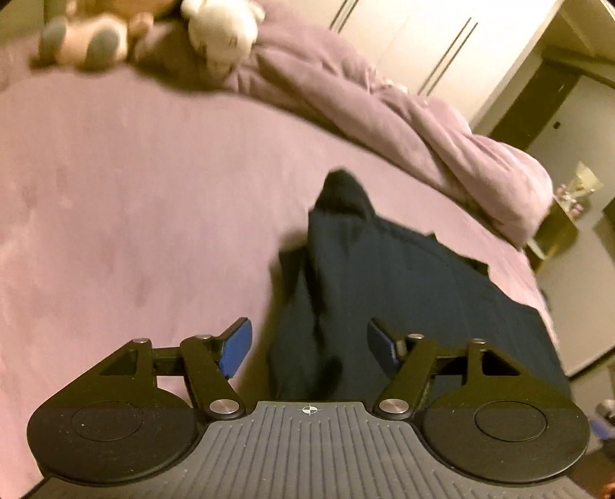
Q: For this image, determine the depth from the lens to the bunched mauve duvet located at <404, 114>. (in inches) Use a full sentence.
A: The bunched mauve duvet located at <404, 114> lies at roughly 25.6 in from the camera.
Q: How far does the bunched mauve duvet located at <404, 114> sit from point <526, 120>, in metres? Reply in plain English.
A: Straight-line distance, point <526, 120> to the bunched mauve duvet located at <404, 114>: 3.074 m.
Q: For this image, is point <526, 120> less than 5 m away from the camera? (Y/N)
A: Y
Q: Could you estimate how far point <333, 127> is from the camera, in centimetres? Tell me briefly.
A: Along the camera's viewing axis, point <333, 127> is 66.2 cm out.
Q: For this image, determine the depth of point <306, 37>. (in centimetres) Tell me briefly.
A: In camera coordinates, point <306, 37> has a depth of 60.0 cm.
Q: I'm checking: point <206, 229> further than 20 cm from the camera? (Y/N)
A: Y
